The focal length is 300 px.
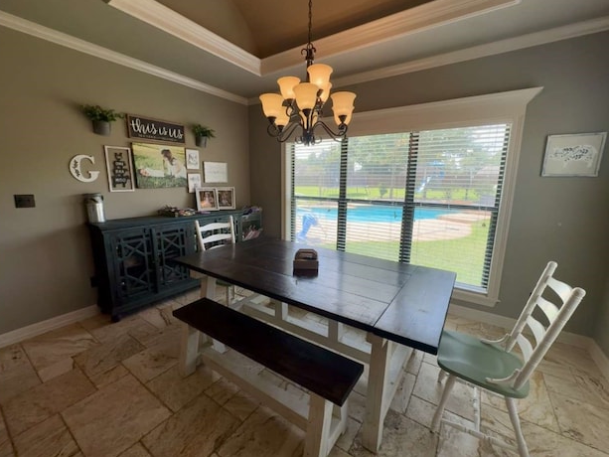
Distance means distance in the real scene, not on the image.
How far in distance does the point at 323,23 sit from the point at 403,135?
1.32 meters

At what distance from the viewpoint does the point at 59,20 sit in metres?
2.33

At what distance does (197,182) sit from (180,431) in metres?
2.62

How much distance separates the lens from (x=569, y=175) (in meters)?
2.41

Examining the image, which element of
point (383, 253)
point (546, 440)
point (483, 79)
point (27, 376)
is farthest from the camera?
point (383, 253)

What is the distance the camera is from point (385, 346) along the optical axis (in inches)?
64.5

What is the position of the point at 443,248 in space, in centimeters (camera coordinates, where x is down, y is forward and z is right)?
(21, 308, 143)

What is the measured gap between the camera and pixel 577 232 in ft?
7.99

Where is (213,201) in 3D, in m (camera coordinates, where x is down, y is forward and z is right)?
(-0.35, 3.83, -1.16)

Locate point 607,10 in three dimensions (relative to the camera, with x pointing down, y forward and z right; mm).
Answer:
(-1543, 2108, 2145)

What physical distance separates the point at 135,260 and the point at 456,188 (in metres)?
3.18

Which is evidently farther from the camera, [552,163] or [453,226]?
[453,226]

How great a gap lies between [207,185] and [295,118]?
4.48ft

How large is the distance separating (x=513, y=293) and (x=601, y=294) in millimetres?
593

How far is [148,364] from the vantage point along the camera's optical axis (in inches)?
90.9

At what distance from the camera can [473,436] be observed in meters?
1.79

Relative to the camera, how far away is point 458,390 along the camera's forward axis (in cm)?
213

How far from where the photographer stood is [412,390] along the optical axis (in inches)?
83.7

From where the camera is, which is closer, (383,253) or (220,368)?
(220,368)

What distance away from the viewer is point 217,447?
173cm

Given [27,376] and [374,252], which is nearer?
[27,376]

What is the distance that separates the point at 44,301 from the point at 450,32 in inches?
161

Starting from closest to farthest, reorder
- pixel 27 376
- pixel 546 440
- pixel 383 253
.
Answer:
pixel 546 440 < pixel 27 376 < pixel 383 253
